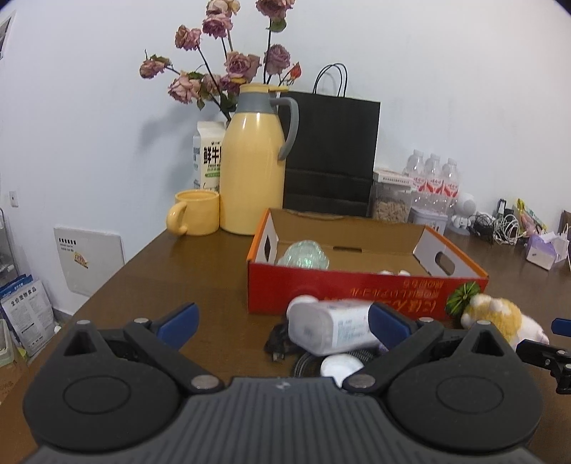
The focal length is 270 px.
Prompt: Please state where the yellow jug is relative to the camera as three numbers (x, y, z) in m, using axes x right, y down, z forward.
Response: (-0.056, -0.173, 0.487)

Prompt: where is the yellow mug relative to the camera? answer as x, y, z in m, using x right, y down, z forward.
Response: (-0.175, -0.049, 0.506)

